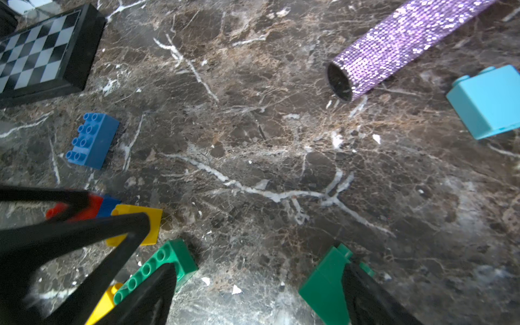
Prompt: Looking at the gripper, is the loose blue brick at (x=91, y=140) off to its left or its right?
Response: For alignment with the loose blue brick at (x=91, y=140), the direction of travel is left.

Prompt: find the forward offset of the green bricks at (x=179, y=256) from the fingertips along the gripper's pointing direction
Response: Only counting the approach direction, the green bricks at (x=179, y=256) are forward of the fingertip plane by 4.4 centimetres.

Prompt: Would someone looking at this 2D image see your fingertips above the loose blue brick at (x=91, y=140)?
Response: No.

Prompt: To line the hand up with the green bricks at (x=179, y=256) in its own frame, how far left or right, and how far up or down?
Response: The in-plane displacement from the gripper axis to the green bricks at (x=179, y=256) amounts to 6.7 centimetres to the left and 4.5 centimetres down.

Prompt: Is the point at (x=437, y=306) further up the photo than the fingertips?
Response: No.

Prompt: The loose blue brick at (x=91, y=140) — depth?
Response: The z-distance from the camera to the loose blue brick at (x=91, y=140) is 22.0 centimetres.

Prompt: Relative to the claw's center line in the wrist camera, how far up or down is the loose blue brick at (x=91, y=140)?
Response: In the end effector frame, the vertical misalignment between the approach axis and the loose blue brick at (x=91, y=140) is 1.6 centimetres up.

